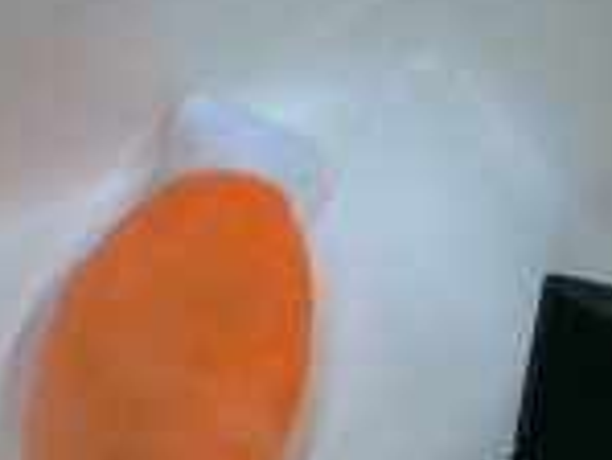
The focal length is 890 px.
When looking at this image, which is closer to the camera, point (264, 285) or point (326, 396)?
point (264, 285)

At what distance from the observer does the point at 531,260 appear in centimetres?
32.5

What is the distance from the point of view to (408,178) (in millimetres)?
332

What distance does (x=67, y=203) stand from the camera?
298mm

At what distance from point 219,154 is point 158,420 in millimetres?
97

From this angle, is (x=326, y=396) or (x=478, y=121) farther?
(x=478, y=121)

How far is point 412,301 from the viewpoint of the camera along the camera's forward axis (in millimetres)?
313

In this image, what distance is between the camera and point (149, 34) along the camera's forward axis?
10.77 inches

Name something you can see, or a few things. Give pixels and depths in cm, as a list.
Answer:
- toy [174, 371]: 24.7 cm

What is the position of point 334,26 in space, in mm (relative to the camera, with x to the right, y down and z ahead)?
(8, -70, 321)

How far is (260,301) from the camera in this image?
262mm

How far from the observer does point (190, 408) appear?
24.5 cm

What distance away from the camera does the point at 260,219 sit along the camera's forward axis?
27.5 cm

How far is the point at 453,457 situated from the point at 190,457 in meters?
0.09

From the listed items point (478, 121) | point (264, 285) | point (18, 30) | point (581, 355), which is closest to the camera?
point (581, 355)

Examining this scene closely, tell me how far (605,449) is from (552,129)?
249 mm

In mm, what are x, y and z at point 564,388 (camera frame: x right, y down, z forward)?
(25, 16, 97)
